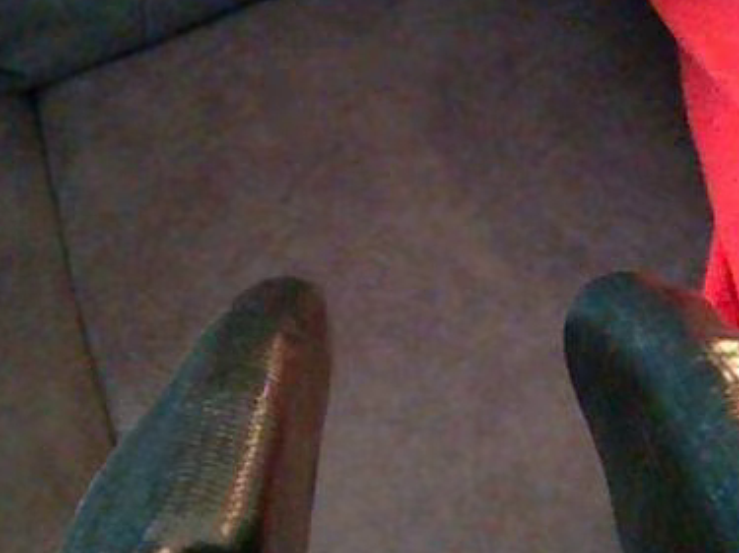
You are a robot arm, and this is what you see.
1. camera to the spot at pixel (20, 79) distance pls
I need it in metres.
approximately 0.456 metres
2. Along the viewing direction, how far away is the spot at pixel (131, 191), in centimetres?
approximately 39.4 centimetres
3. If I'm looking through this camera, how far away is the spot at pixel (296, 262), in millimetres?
approximately 346 millimetres
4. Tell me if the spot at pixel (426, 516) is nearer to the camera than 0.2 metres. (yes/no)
no
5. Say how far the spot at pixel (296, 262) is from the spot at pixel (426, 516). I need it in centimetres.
approximately 12.1 centimetres
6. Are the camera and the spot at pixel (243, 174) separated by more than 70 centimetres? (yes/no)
no
